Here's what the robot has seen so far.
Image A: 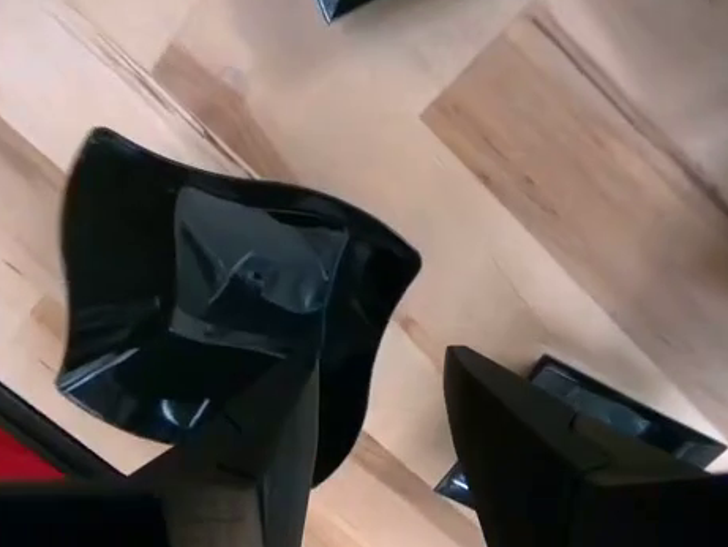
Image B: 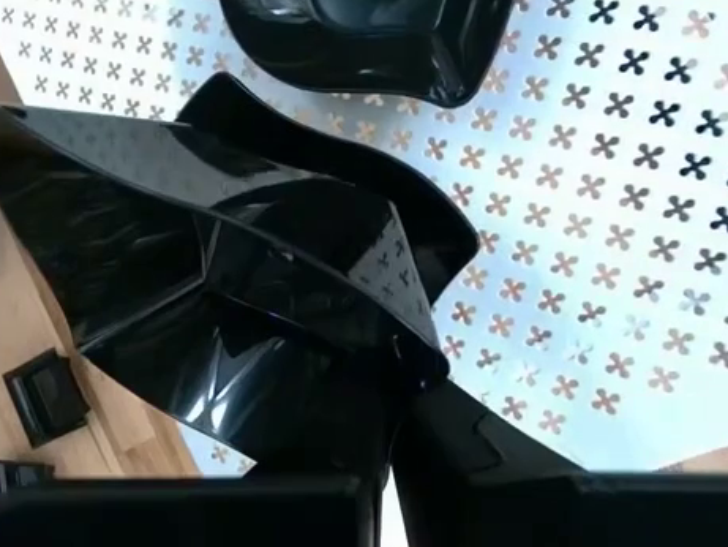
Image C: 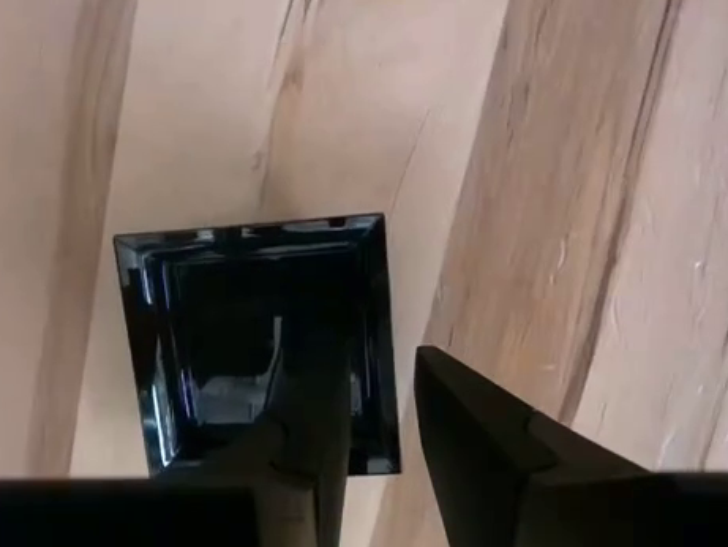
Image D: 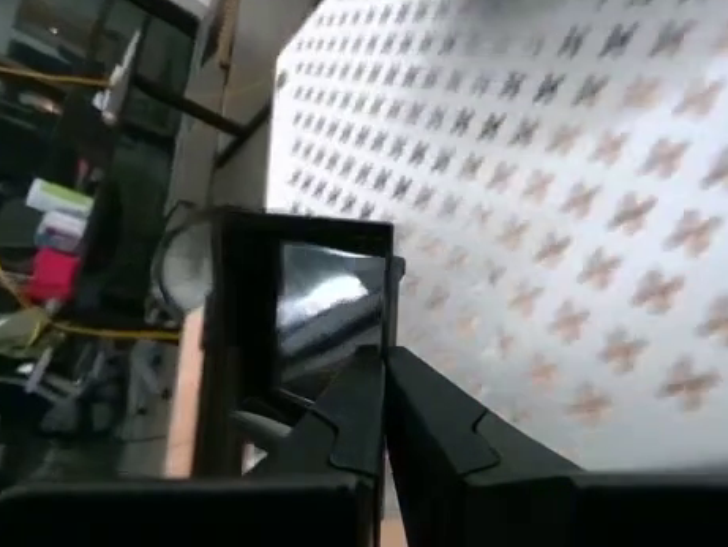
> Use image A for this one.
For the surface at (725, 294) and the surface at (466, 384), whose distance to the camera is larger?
The surface at (725, 294) is farther.
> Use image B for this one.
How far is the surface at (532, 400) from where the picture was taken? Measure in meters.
The camera is 0.152 m from the surface at (532, 400).
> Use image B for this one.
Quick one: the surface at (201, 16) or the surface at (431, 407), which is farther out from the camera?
The surface at (201, 16) is farther.
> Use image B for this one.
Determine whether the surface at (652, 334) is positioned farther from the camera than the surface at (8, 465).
no
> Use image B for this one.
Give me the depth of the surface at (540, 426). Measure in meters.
It's about 0.152 m away.
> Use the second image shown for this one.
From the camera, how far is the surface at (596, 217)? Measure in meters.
The surface at (596, 217) sits about 0.143 m away.
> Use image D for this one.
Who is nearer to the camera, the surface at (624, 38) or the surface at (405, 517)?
Pretty sure it's the surface at (405, 517).
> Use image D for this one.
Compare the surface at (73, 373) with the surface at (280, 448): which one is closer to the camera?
Pretty sure it's the surface at (280, 448).
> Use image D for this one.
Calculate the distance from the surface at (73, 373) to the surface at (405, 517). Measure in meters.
They're about 3.036 m apart.
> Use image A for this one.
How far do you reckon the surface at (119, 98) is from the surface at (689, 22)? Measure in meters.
Approximately 0.152 m.
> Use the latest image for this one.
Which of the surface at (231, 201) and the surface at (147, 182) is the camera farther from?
The farther one is the surface at (147, 182).
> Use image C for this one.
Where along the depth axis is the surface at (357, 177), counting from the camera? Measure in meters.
The surface at (357, 177) sits about 0.129 m away.
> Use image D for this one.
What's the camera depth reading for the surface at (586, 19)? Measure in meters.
0.118 m.
